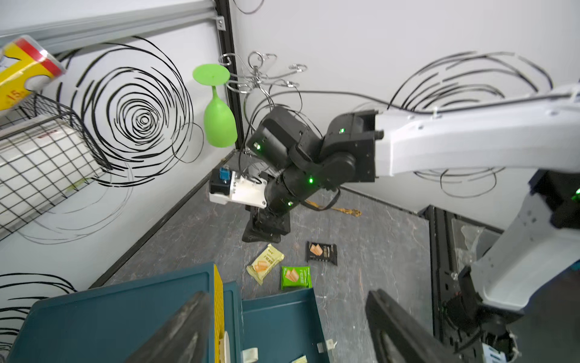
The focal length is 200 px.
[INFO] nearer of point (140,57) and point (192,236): Point (140,57)
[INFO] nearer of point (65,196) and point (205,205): Point (65,196)
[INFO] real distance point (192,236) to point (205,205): 10.2 cm
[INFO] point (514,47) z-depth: 38.4 cm
